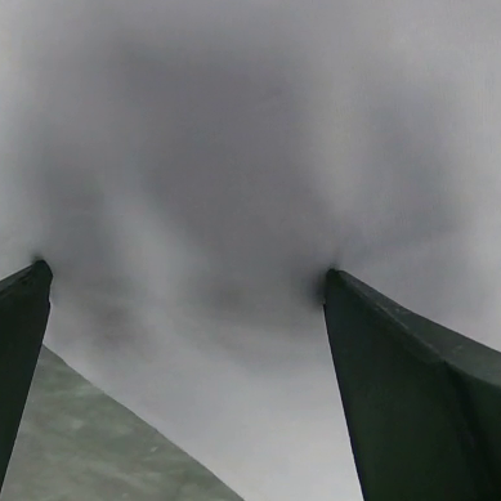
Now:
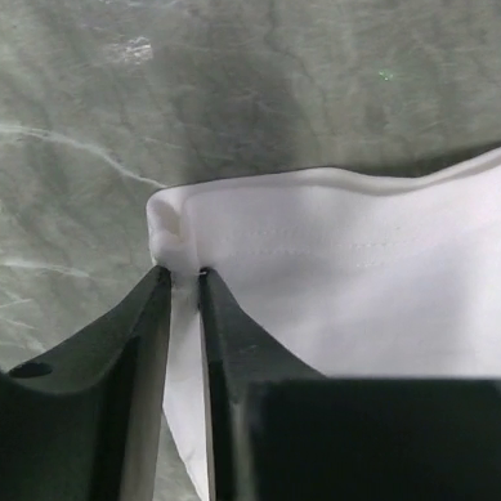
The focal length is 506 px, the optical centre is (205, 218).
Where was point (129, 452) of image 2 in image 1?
on the gripper
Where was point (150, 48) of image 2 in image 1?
out of view
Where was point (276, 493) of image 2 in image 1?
on the gripper
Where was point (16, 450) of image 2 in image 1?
on the gripper
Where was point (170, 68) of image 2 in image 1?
out of view
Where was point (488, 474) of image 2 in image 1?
on the gripper
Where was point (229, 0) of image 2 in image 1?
out of view
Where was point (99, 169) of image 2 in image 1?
out of view
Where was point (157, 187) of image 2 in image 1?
out of view
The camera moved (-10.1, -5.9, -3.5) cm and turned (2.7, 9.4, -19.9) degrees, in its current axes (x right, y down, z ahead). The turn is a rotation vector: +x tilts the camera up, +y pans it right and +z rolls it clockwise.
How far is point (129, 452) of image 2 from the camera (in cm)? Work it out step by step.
Match in image 1: it moves with the camera, so can't triangulate
Depth ~ 8.0 cm
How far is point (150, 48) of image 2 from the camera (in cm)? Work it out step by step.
Match in image 1: out of view, so can't triangulate
Depth ~ 11.7 cm
